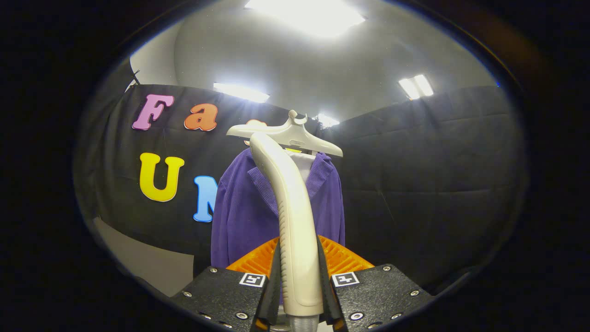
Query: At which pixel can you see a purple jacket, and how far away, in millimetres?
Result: (239, 216), 305 millimeters
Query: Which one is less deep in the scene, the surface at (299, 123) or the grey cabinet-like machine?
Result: This photo doesn't show any grey cabinet-like machine.
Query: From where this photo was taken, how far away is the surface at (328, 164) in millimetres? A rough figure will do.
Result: 424 millimeters.
